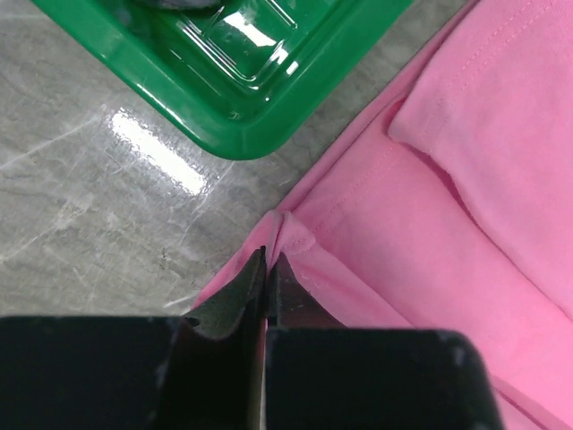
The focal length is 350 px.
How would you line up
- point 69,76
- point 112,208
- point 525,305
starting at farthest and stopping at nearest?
point 525,305 > point 112,208 > point 69,76

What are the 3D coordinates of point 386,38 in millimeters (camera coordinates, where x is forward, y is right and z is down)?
(149, 43, -77)

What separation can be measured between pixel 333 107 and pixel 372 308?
105mm

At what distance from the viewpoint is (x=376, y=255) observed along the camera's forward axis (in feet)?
0.59

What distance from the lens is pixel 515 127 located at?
6.25 inches

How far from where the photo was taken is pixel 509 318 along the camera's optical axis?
198mm

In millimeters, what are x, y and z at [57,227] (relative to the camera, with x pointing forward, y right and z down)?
(173, -114, 5)

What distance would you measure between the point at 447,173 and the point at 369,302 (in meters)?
0.08

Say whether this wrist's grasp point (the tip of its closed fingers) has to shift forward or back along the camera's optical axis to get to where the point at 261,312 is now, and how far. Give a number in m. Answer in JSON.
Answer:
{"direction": "back", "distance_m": 0.065}

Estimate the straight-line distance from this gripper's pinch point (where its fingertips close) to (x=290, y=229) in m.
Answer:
0.02

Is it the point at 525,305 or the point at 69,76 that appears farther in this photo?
the point at 525,305

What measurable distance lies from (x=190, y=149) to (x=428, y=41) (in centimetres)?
11.5

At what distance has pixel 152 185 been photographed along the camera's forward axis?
0.17 meters

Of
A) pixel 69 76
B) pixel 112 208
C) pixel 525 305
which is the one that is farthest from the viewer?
pixel 525 305

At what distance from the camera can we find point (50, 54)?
14.6 cm

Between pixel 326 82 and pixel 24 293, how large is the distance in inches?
7.58

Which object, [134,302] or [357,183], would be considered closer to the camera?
[357,183]

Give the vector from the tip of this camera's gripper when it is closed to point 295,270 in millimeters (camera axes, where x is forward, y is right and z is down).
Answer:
(23, 11, 8)

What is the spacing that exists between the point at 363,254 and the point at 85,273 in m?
0.15

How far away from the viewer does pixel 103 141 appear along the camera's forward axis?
0.16m

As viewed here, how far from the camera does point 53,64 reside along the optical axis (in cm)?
14.7

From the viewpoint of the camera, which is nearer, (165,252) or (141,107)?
(141,107)

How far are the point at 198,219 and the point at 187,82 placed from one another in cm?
8.9

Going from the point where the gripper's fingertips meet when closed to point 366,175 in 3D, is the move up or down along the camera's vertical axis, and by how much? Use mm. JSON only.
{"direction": "up", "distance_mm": 38}

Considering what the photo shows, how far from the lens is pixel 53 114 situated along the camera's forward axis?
0.15 m

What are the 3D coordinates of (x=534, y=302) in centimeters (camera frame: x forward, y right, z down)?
(19.6, 14.1, 4.8)

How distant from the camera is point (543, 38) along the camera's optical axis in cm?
14.8
